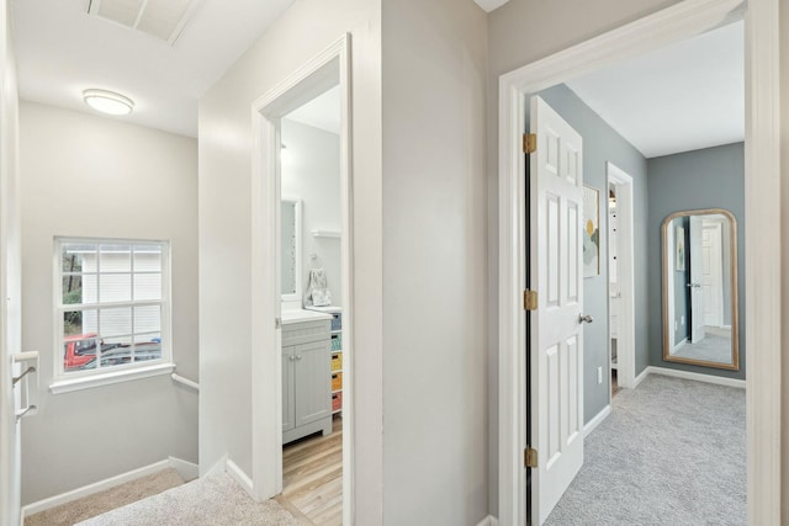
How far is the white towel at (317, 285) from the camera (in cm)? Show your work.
Endpoints: (318, 268), (317, 306)
True span: about 36.7 cm
Span in the image = sqrt((318 - 317)^2 + (306 - 268)^2) = 38 px
Focal length: about 370 px
Distance from the camera = focal length * true span / span in the image = 370 * 36.7 / 38 = 357.3 cm
